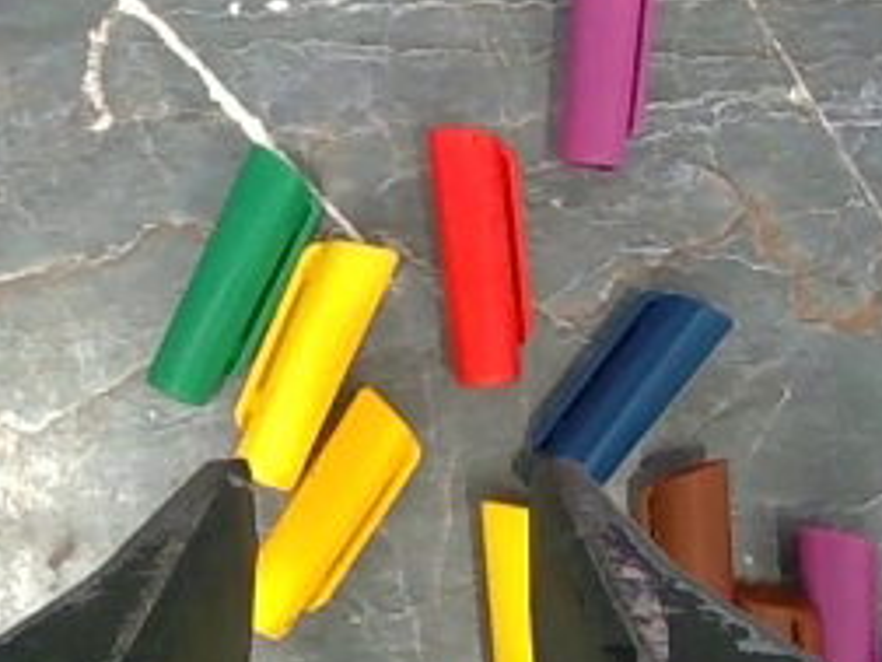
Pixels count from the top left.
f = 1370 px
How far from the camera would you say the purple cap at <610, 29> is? about 8.7 in
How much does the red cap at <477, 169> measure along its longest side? about 1.6 in
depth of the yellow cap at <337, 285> about 8.4 in
